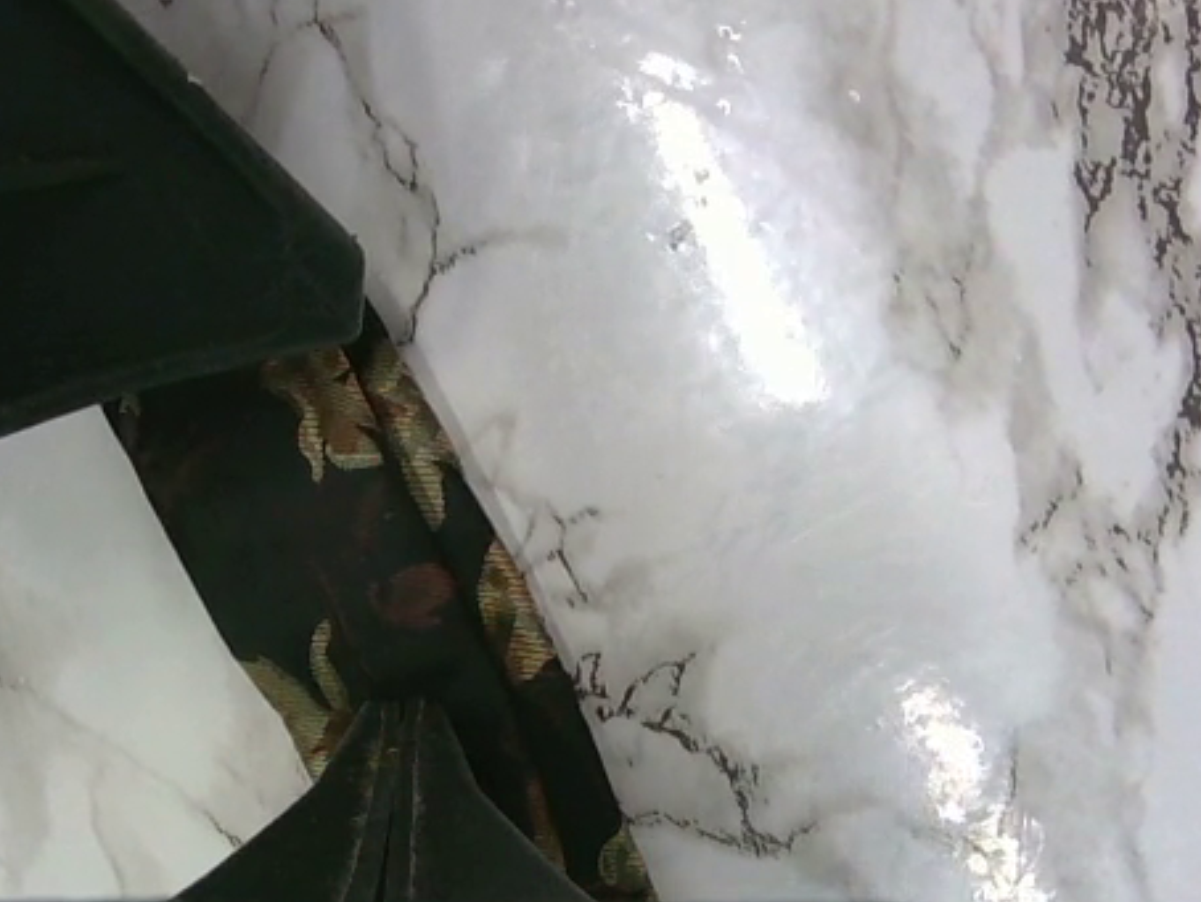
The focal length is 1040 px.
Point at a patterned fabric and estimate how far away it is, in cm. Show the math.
Location: (345, 556)
Edge pixels: (279, 707), (522, 577)
Size in pixels = √((522 − 279)² + (707 − 577)²) = 276 px
Real size ≈ 4.2 cm
Depth = focal length × real size ÷ size in pixels = 1040 × 4.2 ÷ 276 = 15.8 cm
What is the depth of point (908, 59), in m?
0.131
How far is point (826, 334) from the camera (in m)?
0.137
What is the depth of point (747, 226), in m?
0.138
